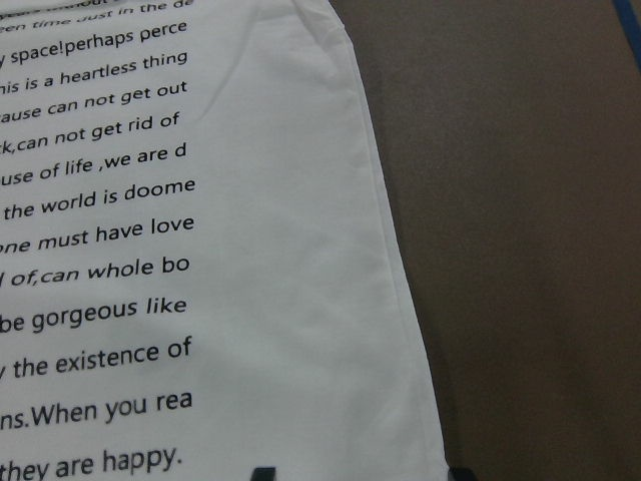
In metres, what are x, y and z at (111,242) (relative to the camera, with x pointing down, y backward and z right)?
(0.002, -0.241, -0.109)

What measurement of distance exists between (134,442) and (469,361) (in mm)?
152

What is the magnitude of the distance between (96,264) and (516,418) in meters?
0.211

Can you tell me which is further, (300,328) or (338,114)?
(338,114)

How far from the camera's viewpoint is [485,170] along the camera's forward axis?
243 millimetres

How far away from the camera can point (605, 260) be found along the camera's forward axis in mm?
220

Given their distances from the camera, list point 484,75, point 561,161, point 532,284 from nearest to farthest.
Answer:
1. point 532,284
2. point 561,161
3. point 484,75

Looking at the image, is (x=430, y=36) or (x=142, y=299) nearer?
(x=142, y=299)

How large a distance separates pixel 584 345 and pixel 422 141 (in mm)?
127

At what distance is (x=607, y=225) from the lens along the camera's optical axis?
226 mm

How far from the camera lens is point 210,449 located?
0.658ft

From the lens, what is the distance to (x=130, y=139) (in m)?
0.263

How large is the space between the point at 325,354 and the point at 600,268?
136 millimetres

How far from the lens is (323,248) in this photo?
23.1 centimetres

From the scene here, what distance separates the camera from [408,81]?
0.880 feet

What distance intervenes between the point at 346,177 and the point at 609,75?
0.160 metres

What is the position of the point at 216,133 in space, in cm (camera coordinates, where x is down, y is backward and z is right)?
(-5.9, -26.1, -5.9)

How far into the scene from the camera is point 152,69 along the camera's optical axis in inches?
11.08

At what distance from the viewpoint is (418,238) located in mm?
232

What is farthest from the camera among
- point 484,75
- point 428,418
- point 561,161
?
point 484,75

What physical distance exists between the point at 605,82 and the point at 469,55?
0.248 ft

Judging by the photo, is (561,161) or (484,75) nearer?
(561,161)

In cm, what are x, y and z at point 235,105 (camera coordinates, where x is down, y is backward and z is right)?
(-7.7, -26.8, -5.0)
